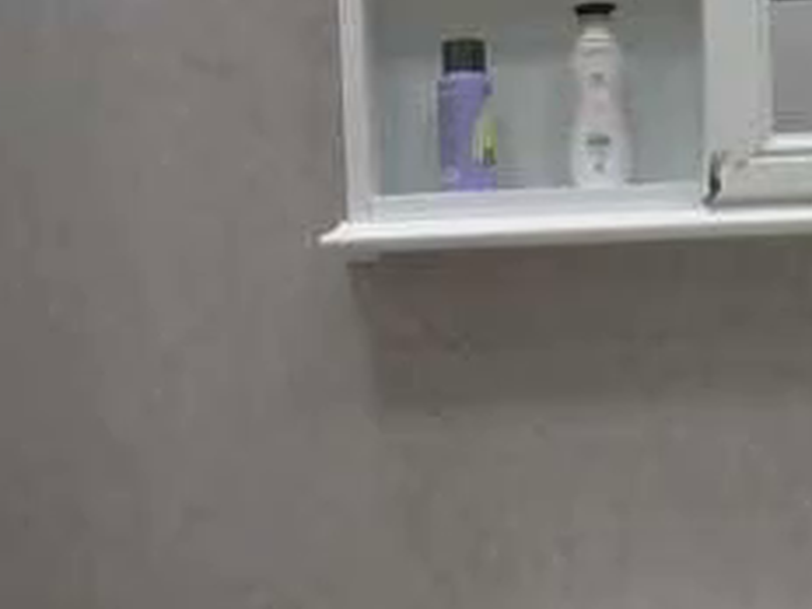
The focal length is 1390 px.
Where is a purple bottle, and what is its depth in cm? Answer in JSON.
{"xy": [463, 96], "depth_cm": 102.8}
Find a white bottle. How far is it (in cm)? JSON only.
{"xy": [603, 131], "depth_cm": 104.0}
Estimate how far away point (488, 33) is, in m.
1.064
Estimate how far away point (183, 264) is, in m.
1.121
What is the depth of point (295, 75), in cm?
110.3
